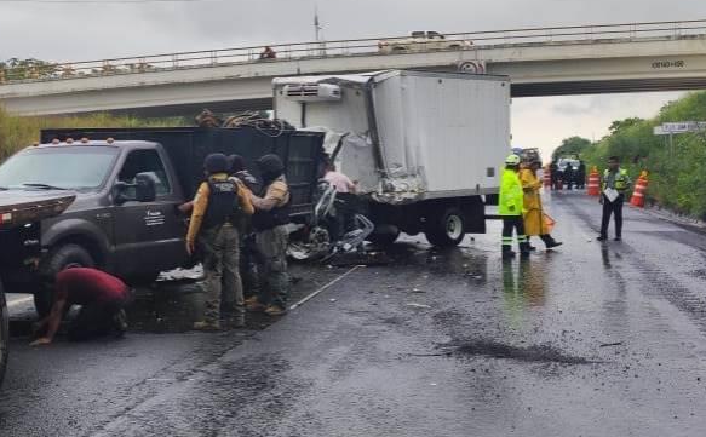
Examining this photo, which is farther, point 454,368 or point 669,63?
point 669,63

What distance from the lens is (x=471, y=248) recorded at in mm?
19945

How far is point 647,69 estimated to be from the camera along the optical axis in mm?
48148

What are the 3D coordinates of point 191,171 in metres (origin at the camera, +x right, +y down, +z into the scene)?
(-2.04, -0.60, 12.82)

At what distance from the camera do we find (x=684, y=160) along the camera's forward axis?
35.5m

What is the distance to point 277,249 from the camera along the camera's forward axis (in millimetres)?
11440

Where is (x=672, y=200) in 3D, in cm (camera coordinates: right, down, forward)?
(1094, -62, 3499)

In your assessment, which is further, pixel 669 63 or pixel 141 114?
pixel 141 114

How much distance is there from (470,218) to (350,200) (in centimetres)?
363

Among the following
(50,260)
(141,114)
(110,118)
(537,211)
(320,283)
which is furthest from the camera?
(141,114)

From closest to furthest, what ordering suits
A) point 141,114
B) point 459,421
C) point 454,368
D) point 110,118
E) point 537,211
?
point 459,421, point 454,368, point 537,211, point 110,118, point 141,114

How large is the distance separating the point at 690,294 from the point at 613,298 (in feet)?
3.73

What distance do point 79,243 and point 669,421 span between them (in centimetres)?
637

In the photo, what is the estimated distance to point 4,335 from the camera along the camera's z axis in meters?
7.07

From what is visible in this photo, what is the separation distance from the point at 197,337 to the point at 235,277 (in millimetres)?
943

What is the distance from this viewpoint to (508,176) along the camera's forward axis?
694 inches

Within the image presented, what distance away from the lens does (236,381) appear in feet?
25.4

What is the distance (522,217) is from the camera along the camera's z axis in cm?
1782

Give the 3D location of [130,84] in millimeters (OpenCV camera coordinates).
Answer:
(-11550, -6968, 52552)

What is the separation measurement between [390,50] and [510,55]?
19.2 feet

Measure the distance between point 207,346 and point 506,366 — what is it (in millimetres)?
2780

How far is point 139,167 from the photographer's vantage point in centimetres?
1182

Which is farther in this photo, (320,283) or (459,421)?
(320,283)
